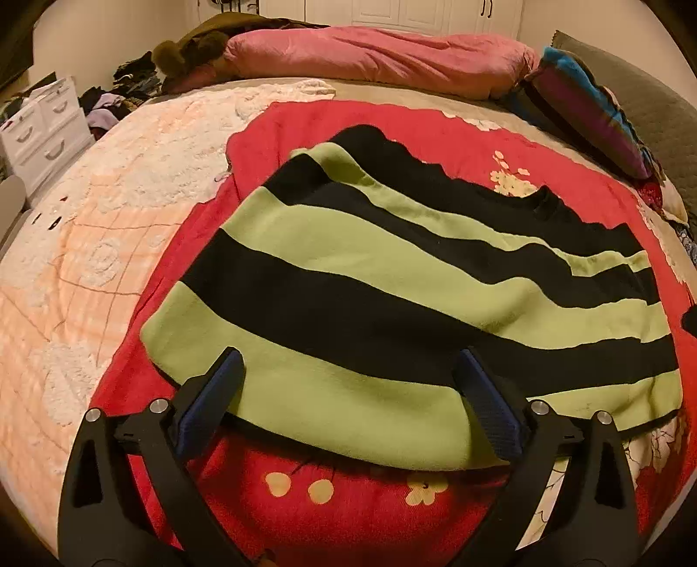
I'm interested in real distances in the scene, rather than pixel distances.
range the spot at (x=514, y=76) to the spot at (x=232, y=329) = 88 cm
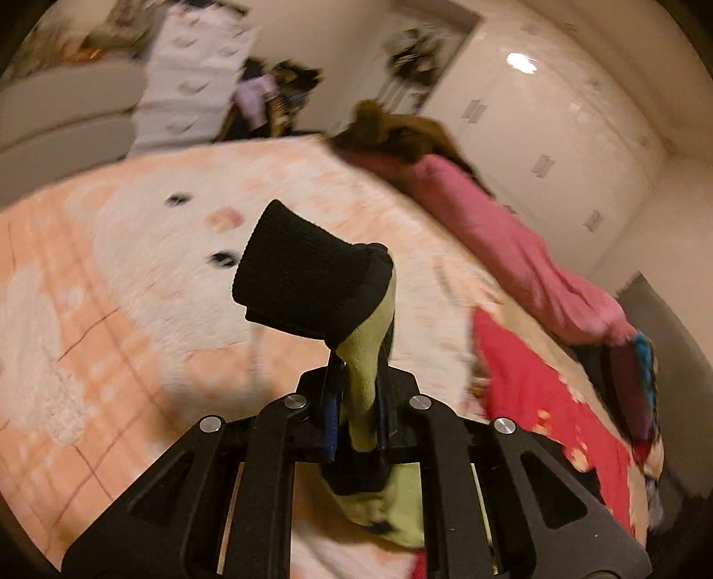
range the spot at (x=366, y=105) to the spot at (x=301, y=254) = 82 cm
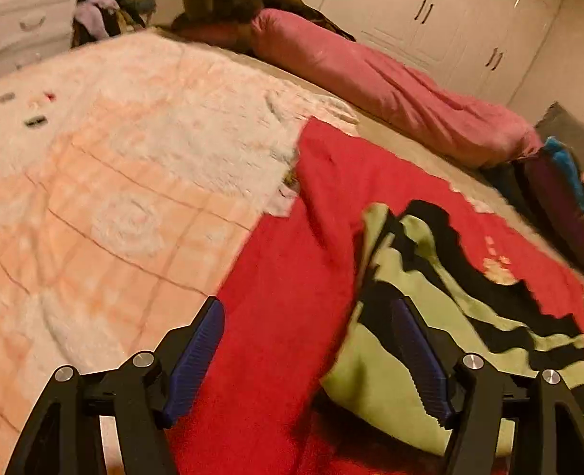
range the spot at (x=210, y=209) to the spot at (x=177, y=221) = 3 cm
